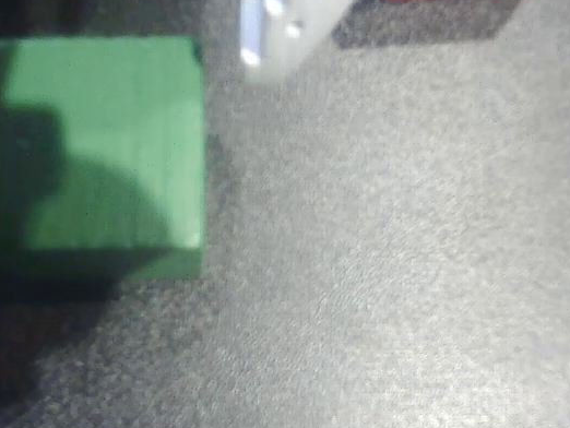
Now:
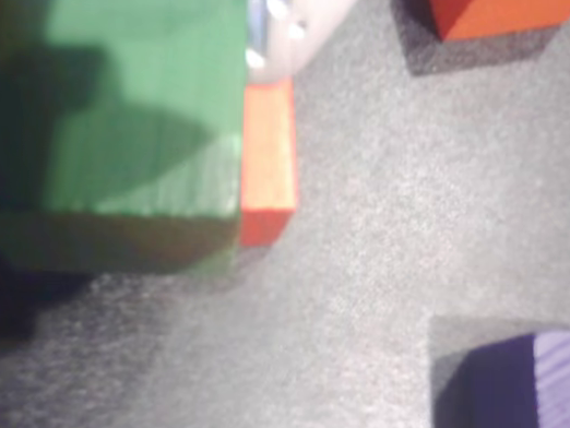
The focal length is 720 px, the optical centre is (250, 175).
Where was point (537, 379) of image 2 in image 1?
out of view
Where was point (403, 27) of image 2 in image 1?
out of view
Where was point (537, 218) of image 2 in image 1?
out of view
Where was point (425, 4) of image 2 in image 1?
out of view
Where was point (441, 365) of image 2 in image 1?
out of view
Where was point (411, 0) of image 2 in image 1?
out of view
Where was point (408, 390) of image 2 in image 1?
out of view
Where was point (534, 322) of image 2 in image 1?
out of view
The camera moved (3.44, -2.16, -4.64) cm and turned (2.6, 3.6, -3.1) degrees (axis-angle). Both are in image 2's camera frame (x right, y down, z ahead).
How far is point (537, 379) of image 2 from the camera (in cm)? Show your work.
Same point in image 1: out of view, so can't triangulate
Estimated depth ~ 12.2 cm
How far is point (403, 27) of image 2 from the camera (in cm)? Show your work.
Same point in image 1: out of view, so can't triangulate
Estimated depth ~ 18.3 cm
